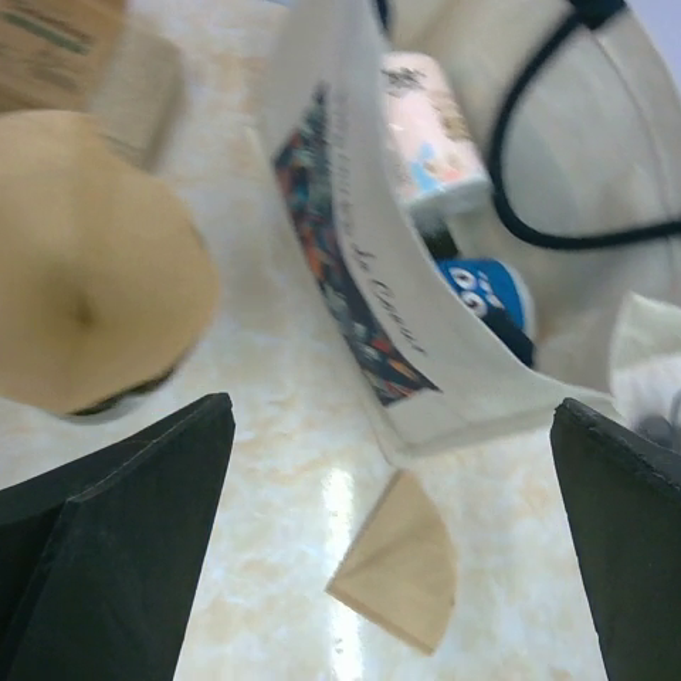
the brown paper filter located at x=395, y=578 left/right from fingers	0.7 cm right
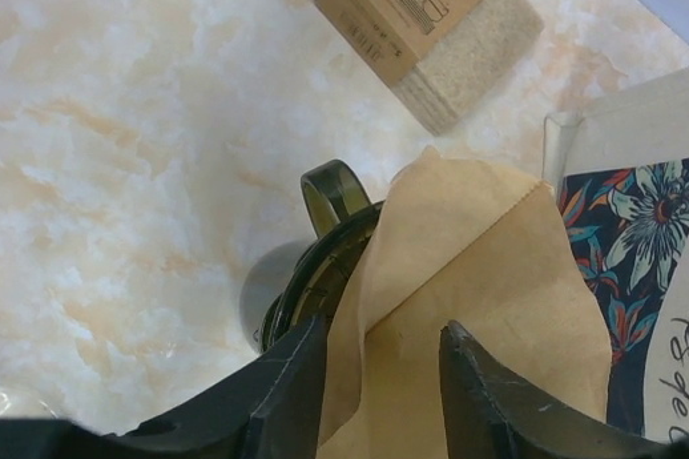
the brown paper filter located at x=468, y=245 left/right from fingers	2.5 cm right
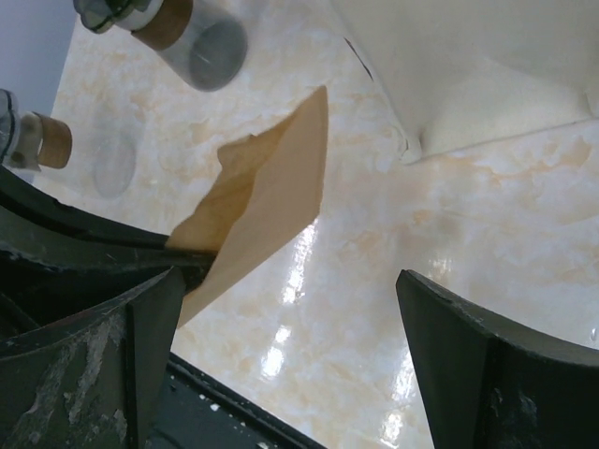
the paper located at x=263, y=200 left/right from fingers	1.1 cm left
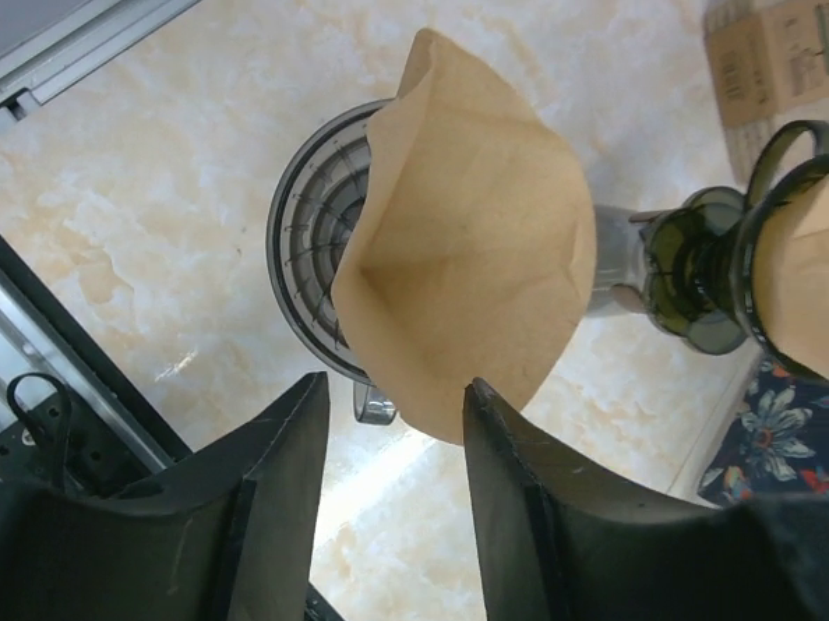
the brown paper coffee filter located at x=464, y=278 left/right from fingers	2.6 cm right
